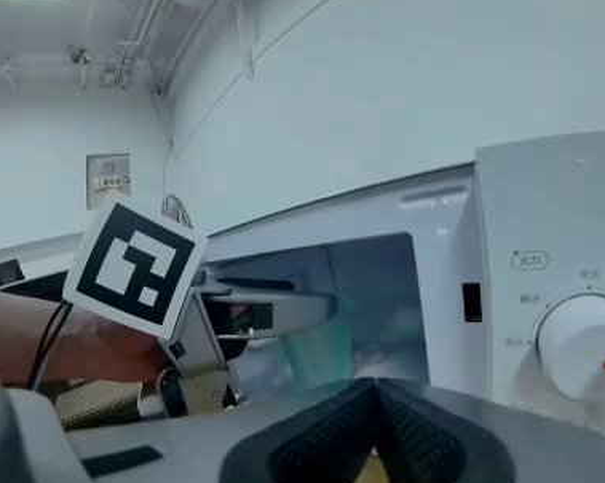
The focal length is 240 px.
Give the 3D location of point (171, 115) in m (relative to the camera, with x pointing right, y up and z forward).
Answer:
(-1.492, 1.355, 2.535)

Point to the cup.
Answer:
(316, 351)

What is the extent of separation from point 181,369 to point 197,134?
2246mm

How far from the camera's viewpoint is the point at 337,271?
1.641 ft

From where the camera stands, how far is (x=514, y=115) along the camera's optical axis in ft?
1.508

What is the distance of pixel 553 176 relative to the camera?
0.053m

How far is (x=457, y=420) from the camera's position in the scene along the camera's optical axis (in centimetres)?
5.5

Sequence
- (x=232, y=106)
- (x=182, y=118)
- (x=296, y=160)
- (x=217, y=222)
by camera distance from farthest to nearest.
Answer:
(x=182, y=118), (x=217, y=222), (x=232, y=106), (x=296, y=160)

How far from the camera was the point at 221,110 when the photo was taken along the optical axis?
166.5cm

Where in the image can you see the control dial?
(591, 341)

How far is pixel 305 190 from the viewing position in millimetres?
1121

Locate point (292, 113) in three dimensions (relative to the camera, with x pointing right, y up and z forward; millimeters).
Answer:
(-70, 611, 1128)

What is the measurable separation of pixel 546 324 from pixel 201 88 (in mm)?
2463

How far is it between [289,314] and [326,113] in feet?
3.261

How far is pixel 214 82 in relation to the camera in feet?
5.666

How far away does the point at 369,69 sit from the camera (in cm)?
79.6

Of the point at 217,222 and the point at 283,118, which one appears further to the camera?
the point at 217,222

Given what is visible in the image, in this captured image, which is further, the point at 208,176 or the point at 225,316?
the point at 208,176

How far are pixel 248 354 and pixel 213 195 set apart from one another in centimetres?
172.0
